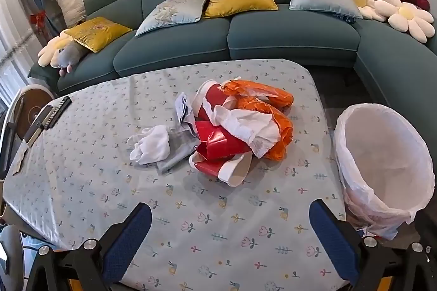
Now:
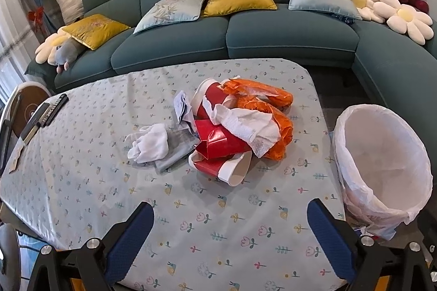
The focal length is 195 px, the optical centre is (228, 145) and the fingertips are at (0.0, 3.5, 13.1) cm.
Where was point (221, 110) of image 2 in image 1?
[221, 112]
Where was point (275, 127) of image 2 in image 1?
[275, 128]
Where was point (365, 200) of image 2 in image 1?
[365, 200]
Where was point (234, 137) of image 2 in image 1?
[233, 138]
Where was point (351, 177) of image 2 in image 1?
[352, 177]
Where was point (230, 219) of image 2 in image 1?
[230, 219]
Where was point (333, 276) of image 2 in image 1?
[334, 276]
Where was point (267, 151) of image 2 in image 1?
[267, 151]
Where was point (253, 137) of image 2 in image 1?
[252, 138]
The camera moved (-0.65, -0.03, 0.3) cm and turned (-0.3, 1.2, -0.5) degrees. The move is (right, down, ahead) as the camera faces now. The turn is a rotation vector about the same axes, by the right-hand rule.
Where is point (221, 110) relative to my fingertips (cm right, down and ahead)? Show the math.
Match in image 1: (221, 112)
Lens distortion: small
Without the rotation = (221, 112) rotated by (0.3, -1.2, 0.5) degrees = (217, 111)
Disparity in x = 217 − 221 = -4 px, too small to triangulate
Depth by eye ≈ 29.2 cm
Right of the camera = (x − centre x) × depth ÷ focal length = (221 − 228) × 29.2 ÷ 195 = -1.0 cm
Down from the camera = (y − centre y) × depth ÷ focal length = (110 − 145) × 29.2 ÷ 195 = -5.2 cm
From the fingertips = (right, down, depth) − fingertips = (-1.0, -5.2, 29.2) − (0.0, 3.5, 13.1) = (-1.0, -8.7, 16.1) cm
Is that point where the fingertips would close? no
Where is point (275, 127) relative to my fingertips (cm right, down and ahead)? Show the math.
Match in image 1: (275, 128)
Lens distortion: small
Without the rotation = (275, 128) rotated by (0.3, -1.2, 0.5) degrees = (271, 127)
Disparity in x = 271 − 275 = -4 px, too small to triangulate
Depth by eye ≈ 31.1 cm
Right of the camera ≈ 7.7 cm
Down from the camera ≈ -2.9 cm
From the fingertips = (right, down, depth) − fingertips = (7.7, -2.9, 31.1) − (0.0, 3.5, 13.1) = (7.7, -6.4, 18.0) cm
Is that point where the fingertips would close? no
